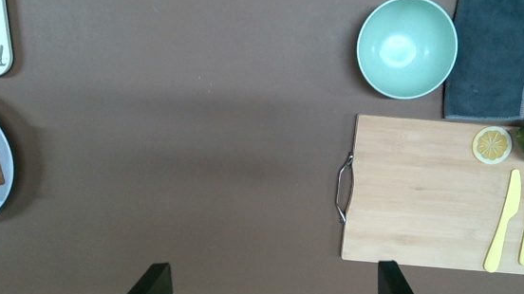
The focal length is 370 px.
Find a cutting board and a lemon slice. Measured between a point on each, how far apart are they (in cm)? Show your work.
Cutting board: pixel (425, 204), depth ~ 57.2 cm
Lemon slice: pixel (491, 147), depth ~ 55.1 cm
Gap in the image plane ~ 12.9 cm
Depth gap = 57.2 - 55.1 = 2.1 cm
Distance = sqrt(gap in the image plane**2 + depth gap**2) = sqrt(12.9**2 + 2.1**2) = 13.1 cm
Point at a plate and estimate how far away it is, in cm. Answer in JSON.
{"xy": [1, 145], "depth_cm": 53.6}
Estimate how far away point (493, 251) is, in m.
0.584
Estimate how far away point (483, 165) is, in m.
0.559
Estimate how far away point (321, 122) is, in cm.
56.0
